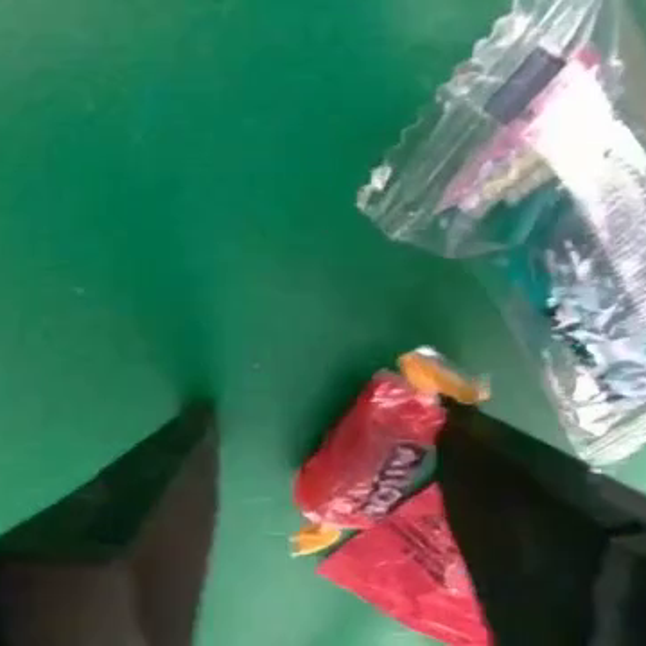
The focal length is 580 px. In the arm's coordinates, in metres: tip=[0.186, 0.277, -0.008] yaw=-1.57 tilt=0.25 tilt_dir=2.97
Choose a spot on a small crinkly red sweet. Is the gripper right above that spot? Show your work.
Small crinkly red sweet: pixel (365, 462)
Spot straight below the gripper: (337, 422)
Gap right in the image ≈ 0.004 m
Gap up in the image ≈ 0.005 m, after correcting for the viewing angle (in raw pixels, the point is below the landing spot)
Image right, in the arm's axes = (cos(yaw), sin(yaw)) = (cos(-1.57), sin(-1.57)) = (0.001, -1.000)
Image up, in the arm's axes = (-sin(yaw), cos(yaw)) = (1.000, 0.001)
Move = gap right × image right + gap up × image up = 0.004 × (0.001, -1.000) + 0.005 × (1.000, 0.001) = (0.005, -0.004) m
Target = tip + move = (0.186, 0.277) + (0.005, -0.004) = (0.191, 0.273) m
Length of the move = √(0.005² + (-0.004)²) = 0.006 m
Lined up (within 0.02 m)? 0.006 < 0.02, so yes
